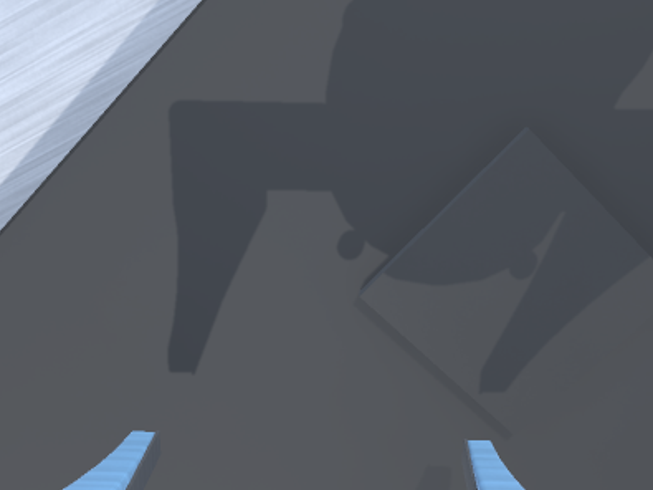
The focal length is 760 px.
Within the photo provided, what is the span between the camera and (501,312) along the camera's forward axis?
15.4 centimetres

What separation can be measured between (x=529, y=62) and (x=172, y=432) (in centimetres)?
10.8

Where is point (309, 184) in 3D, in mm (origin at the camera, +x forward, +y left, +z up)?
(152, 3, 12)

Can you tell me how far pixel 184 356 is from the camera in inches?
6.44

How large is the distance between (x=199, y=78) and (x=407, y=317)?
6.2cm

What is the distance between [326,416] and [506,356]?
4.1 cm

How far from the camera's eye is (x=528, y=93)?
0.145 metres

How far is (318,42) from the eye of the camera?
14.4 centimetres

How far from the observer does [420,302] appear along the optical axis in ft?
0.507

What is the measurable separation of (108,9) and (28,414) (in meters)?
0.090

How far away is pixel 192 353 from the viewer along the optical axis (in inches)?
6.43

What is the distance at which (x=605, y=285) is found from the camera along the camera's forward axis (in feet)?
0.498

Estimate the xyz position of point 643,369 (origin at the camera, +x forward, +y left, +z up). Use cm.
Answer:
(16.0, -6.9, -2.7)

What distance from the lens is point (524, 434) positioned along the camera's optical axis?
16.6cm

